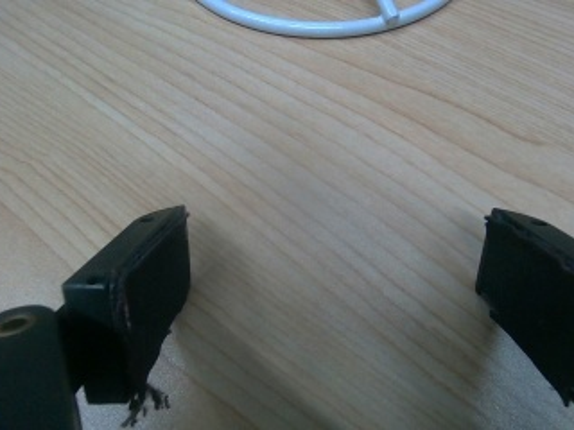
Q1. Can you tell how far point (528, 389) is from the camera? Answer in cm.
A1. Around 9.7 centimeters.

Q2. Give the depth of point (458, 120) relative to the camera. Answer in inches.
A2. Around 5.2 inches.

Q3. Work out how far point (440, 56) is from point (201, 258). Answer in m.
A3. Around 0.115 meters.

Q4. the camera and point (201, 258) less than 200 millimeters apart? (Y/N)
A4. Y.

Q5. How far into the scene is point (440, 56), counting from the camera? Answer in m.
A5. Around 0.146 meters.

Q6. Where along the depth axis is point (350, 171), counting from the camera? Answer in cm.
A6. Around 12.6 centimeters.

